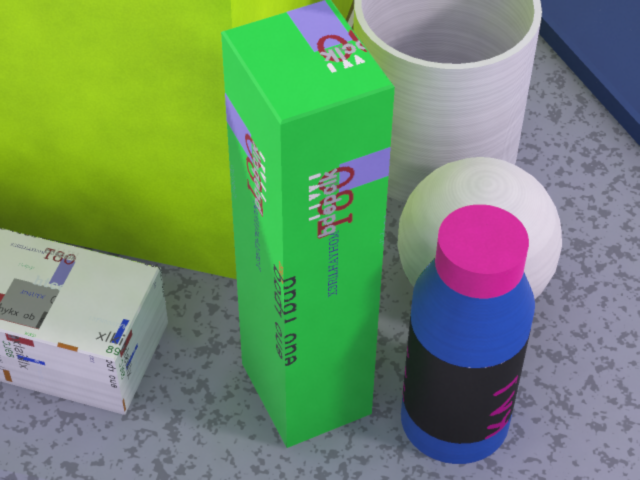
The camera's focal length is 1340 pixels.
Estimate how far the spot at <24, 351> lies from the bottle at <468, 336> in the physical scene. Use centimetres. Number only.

17.3

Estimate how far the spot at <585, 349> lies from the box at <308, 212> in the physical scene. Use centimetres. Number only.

18.1

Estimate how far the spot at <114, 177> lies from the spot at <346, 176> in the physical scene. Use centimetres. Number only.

15.5

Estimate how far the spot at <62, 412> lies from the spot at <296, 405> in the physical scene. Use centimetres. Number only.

9.7

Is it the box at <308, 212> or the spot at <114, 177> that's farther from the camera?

spot at <114, 177>

